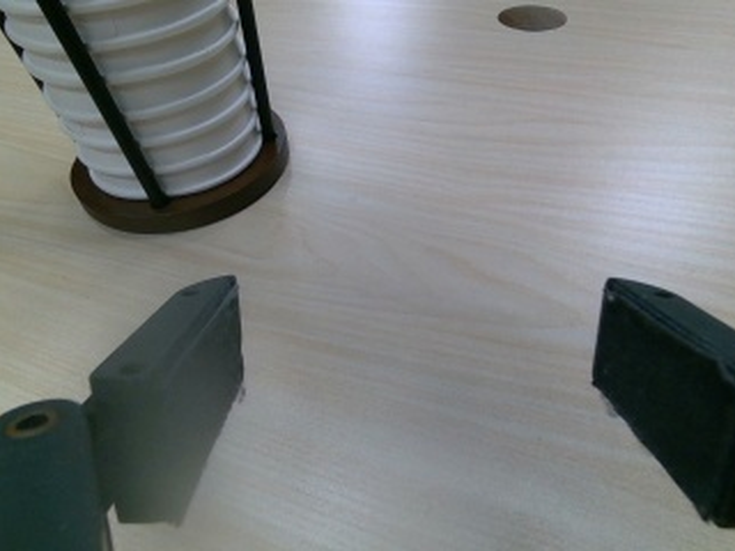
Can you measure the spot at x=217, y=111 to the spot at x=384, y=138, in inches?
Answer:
approximately 3.6in
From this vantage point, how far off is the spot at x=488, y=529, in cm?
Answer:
approximately 13.4cm
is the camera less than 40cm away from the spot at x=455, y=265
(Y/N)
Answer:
Y
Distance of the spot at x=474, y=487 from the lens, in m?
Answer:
approximately 0.141m
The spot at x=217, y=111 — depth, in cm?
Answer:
approximately 21.0cm
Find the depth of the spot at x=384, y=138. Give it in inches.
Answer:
approximately 10.4in
